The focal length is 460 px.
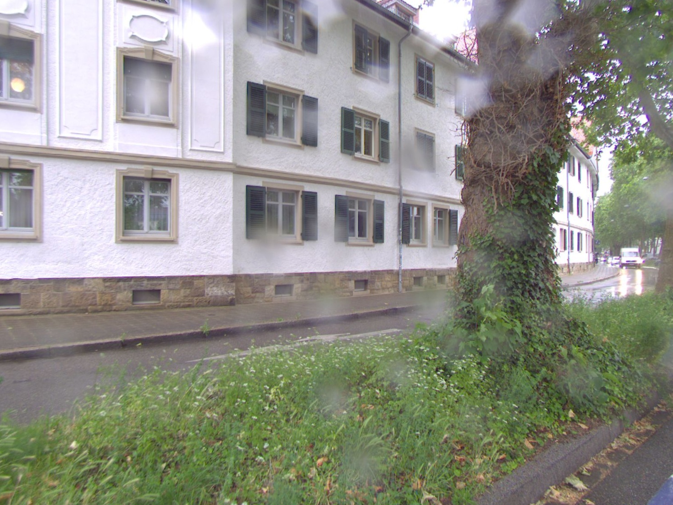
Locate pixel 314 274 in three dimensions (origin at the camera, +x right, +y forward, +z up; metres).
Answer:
(-0.70, 14.73, -0.68)

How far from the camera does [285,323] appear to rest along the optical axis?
1048 centimetres

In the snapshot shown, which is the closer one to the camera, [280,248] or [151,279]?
[151,279]

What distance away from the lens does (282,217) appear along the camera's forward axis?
1433 cm

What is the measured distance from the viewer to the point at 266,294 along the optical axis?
13.6 metres

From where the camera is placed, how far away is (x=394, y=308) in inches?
511

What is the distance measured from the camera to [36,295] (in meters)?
10.5

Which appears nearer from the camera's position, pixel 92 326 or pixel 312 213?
pixel 92 326

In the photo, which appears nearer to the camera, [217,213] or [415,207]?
[217,213]

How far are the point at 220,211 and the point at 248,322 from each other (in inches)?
153

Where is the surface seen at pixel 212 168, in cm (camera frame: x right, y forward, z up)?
(-339, 1242, 221)

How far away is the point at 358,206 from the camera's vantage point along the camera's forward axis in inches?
674

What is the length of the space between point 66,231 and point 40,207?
74cm

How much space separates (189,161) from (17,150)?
12.8ft

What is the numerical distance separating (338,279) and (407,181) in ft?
17.5

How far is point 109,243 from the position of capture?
1133 centimetres

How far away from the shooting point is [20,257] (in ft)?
34.4

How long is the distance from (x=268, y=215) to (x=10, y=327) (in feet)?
24.8

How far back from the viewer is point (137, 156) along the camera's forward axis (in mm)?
11514

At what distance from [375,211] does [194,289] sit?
289 inches

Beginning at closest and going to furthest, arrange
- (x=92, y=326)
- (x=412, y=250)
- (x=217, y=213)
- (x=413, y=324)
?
(x=92, y=326)
(x=413, y=324)
(x=217, y=213)
(x=412, y=250)

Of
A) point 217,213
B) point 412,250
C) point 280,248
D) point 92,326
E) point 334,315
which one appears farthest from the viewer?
point 412,250

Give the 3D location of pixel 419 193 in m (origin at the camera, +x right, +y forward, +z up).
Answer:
(3.32, 18.66, 2.30)
